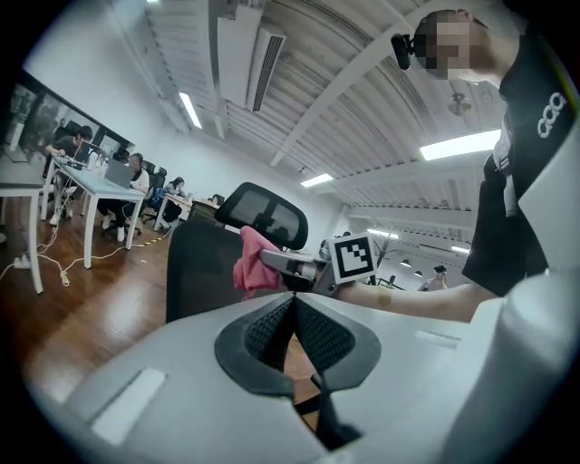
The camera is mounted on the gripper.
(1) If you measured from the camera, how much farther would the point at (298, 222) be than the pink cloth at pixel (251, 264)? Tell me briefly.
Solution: About 26.5cm further away.
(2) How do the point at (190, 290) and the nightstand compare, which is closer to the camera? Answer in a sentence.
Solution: No nightstand in view, so I can't say.
